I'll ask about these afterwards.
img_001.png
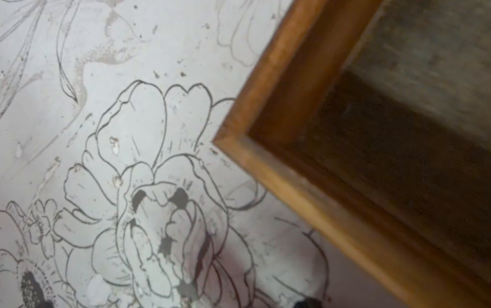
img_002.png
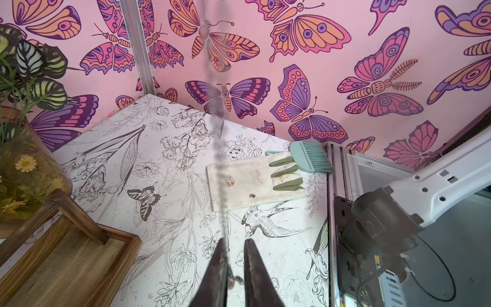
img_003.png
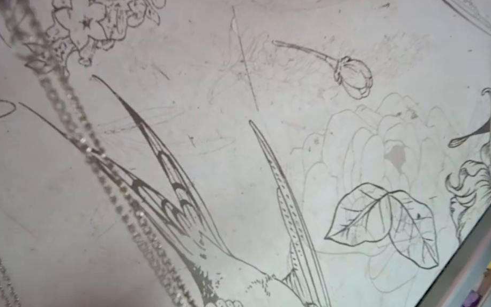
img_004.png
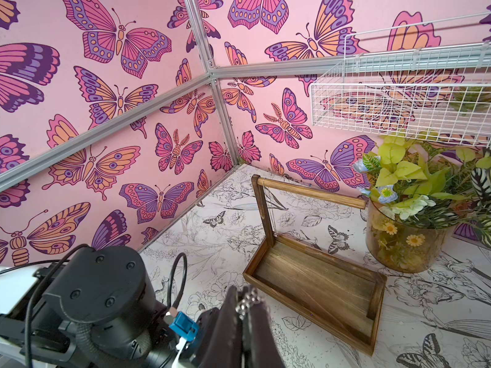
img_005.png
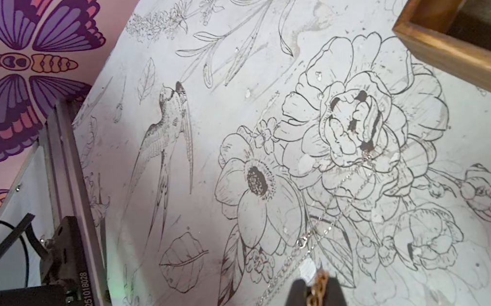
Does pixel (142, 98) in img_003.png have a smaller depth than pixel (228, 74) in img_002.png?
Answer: Yes.
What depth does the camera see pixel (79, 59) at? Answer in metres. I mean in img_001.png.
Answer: 0.146 m.
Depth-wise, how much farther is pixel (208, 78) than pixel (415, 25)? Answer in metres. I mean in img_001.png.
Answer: 0.025 m.
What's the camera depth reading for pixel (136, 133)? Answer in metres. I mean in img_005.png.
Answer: 0.374 m.
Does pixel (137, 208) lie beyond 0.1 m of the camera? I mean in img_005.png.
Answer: Yes.
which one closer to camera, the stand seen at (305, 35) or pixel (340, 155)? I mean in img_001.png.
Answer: The stand seen at (305, 35).
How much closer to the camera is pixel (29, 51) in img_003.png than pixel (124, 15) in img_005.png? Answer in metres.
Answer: 0.405 m.
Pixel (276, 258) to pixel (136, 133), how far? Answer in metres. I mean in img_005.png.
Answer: 0.223 m.
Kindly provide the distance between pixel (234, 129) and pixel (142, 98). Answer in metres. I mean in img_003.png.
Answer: 0.038 m.
